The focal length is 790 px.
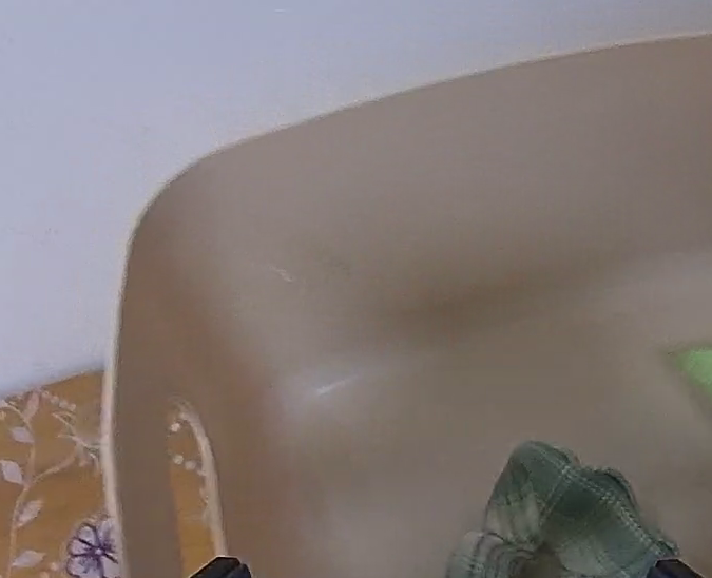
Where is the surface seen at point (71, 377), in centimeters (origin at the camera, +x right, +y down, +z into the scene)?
(-13.1, 3.7, 34.2)

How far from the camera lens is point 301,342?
295 mm

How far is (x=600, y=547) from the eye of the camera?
0.209 m

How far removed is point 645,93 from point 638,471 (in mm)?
134

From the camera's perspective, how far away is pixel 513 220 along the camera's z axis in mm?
281

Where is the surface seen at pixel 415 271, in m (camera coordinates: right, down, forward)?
(0.022, -0.006, 0.288)

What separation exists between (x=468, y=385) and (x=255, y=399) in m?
0.082

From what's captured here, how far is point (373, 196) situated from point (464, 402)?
8.8 centimetres

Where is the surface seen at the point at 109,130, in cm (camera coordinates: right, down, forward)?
(-8.8, -5.8, 26.6)

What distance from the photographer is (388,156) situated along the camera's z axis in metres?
0.254

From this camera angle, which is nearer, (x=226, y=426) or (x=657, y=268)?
(x=226, y=426)

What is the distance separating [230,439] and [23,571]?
4.47 inches

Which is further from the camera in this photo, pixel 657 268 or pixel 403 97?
pixel 657 268

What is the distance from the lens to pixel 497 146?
258 mm

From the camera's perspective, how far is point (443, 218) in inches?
10.78

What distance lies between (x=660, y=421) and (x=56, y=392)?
0.848 feet

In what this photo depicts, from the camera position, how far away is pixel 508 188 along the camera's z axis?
0.887 feet

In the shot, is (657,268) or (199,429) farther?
(657,268)

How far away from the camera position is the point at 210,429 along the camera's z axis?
0.241 metres

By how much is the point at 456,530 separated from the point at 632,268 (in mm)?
131

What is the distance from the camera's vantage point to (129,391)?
19.1 centimetres
